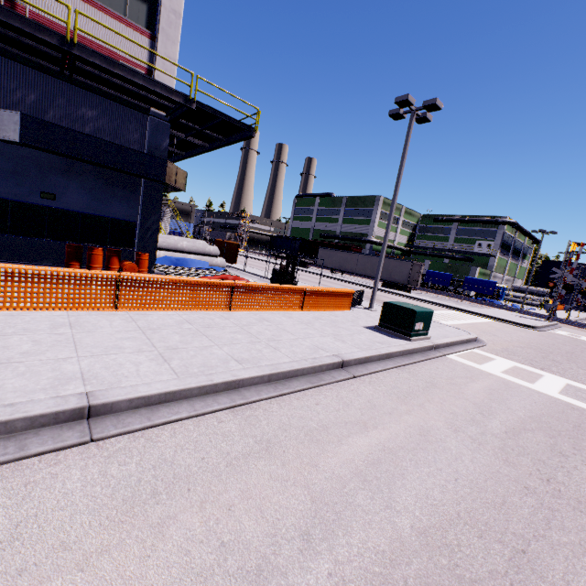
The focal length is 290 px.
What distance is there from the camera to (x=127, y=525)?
2.59m

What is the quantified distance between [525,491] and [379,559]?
267 centimetres

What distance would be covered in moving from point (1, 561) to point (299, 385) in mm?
4250

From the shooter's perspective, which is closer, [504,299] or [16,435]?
[16,435]

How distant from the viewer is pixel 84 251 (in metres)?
13.6

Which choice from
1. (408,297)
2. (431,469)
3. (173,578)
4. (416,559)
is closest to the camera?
(173,578)

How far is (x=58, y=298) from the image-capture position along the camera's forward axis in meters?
6.84

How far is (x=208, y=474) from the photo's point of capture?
3.29 m

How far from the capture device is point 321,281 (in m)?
30.0

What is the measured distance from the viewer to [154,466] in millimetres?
3270

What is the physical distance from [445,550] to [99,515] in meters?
3.29

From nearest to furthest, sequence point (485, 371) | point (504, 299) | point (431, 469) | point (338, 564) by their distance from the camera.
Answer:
point (338, 564), point (431, 469), point (485, 371), point (504, 299)

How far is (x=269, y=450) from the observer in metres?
3.87

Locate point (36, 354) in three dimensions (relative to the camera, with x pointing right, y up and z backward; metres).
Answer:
(-4.12, -0.99, -4.70)

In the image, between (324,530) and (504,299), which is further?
(504,299)

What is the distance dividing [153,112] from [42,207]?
6.55 metres

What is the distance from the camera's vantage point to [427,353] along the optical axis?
962 centimetres

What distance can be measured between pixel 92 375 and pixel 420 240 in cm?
6856

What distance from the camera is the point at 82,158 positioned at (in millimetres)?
11750

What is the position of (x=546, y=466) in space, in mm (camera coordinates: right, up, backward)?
(3983, -2730, -4609)

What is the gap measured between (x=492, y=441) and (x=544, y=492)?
1.06m

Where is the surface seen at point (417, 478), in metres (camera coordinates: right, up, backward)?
(1.63, -2.42, -3.83)
